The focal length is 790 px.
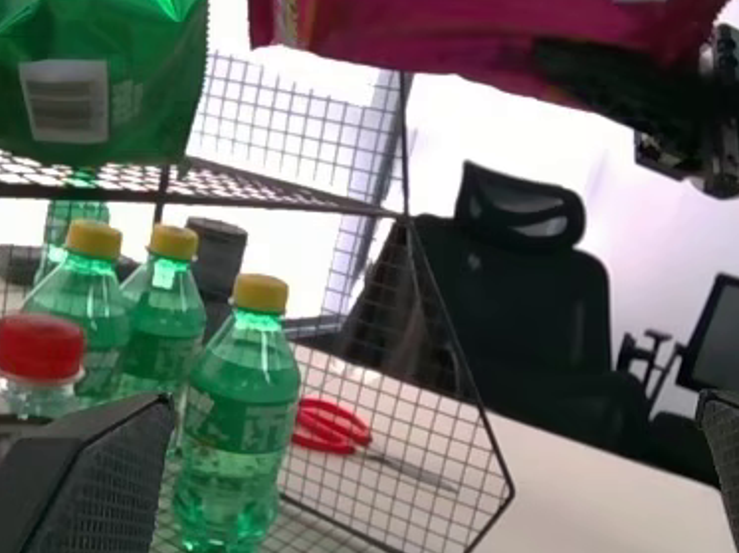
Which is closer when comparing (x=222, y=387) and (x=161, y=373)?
(x=222, y=387)

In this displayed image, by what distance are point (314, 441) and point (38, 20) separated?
45.5 centimetres

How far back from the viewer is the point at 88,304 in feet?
1.333

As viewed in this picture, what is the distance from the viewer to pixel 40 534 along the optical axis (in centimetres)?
6.4

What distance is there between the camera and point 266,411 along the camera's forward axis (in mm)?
399

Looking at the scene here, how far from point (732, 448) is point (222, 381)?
32.4 cm

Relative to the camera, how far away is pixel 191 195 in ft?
0.966

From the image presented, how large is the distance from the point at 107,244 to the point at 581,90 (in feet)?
0.819

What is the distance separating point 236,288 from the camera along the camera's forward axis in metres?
0.403

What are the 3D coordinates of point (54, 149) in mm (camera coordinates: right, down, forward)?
(-96, -38, 237)

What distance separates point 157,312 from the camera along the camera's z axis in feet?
1.500

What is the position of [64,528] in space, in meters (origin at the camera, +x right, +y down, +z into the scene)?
(-0.027, 0.023, 0.067)

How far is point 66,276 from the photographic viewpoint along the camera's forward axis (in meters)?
0.407

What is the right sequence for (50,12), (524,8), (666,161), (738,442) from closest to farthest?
(738,442) → (50,12) → (524,8) → (666,161)

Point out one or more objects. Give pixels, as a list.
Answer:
- office chair (524, 310)

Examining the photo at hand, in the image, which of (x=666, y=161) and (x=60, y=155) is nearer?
(x=60, y=155)

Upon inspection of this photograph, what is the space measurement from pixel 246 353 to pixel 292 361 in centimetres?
2.9

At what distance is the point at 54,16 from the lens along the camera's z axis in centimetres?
19.4
